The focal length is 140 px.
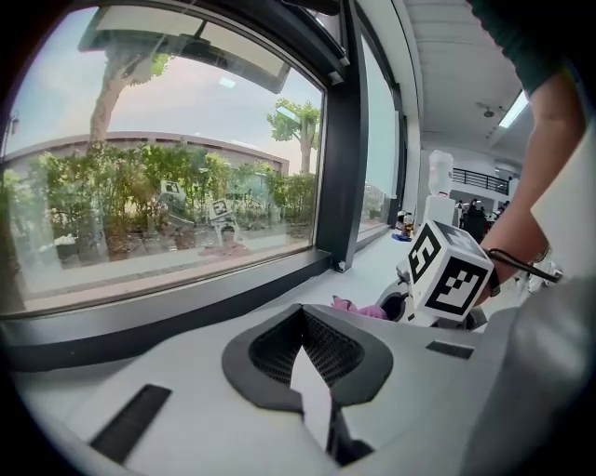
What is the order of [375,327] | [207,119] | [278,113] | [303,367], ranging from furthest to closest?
1. [278,113]
2. [207,119]
3. [303,367]
4. [375,327]

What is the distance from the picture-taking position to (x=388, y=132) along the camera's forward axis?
1097mm

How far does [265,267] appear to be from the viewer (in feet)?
1.031

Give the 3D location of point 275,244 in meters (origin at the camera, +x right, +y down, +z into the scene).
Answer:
(-0.066, 0.021, 0.378)

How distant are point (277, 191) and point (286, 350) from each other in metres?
0.332

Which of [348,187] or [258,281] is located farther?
[348,187]

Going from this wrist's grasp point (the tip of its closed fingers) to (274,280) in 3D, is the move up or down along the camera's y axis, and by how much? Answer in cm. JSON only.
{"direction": "down", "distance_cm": 3.2}

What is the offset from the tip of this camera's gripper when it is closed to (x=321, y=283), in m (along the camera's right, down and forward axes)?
(0.052, 0.070, 0.255)

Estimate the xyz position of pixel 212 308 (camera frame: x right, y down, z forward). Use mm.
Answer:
(-131, 108, 181)

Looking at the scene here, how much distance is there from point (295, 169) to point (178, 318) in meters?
0.410

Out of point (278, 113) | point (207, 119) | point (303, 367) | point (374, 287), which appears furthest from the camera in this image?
point (374, 287)

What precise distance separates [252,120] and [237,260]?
1.040ft

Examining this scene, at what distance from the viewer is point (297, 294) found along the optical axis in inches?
12.20

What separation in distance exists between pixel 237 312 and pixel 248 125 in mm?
374

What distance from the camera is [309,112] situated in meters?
0.350

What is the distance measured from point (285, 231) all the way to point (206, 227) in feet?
0.682

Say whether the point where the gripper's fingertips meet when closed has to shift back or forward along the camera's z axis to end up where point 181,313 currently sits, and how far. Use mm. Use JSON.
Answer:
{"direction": "forward", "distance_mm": 35}

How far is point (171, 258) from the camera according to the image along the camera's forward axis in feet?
0.652

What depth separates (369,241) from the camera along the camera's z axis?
80.7cm

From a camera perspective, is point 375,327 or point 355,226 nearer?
point 375,327

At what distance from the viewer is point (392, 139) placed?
126.2 centimetres

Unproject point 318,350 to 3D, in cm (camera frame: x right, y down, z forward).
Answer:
(1.3, 7.8, 8.0)

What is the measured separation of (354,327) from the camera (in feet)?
0.223

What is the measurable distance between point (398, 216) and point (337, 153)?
5.813 feet

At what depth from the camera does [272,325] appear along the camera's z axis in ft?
0.239

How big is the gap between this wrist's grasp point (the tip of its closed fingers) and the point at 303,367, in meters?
0.135

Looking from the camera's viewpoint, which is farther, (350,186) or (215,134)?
(350,186)
